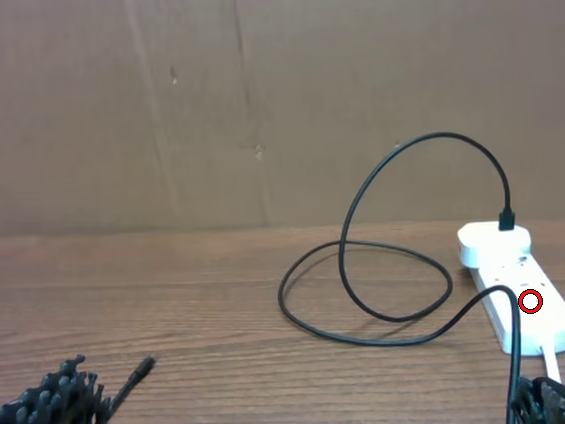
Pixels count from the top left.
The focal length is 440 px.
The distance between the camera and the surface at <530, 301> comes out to 388 mm.
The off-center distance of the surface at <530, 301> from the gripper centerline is 192 mm to the right.
